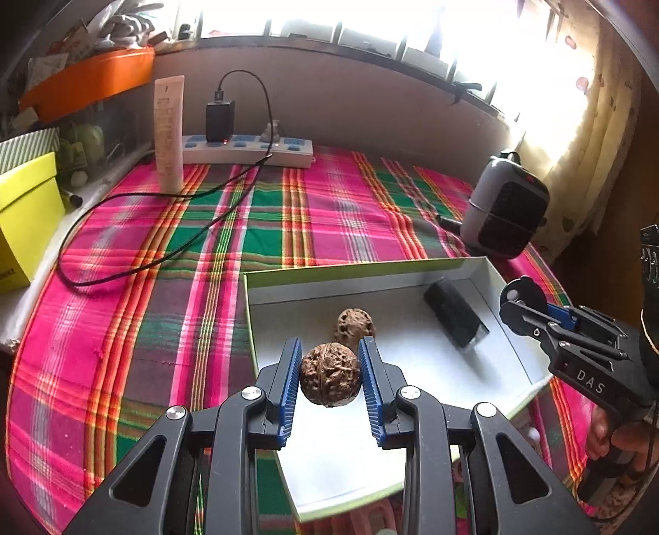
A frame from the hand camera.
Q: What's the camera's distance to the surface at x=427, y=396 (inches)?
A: 3.0 inches.
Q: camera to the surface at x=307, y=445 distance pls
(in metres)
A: 0.125 metres.
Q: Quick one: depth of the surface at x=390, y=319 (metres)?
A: 0.199 metres.
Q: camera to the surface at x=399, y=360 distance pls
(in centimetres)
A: 17.6 centimetres.
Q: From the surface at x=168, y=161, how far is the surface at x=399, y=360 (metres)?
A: 0.313 metres.
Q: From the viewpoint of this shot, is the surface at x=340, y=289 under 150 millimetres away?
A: No.
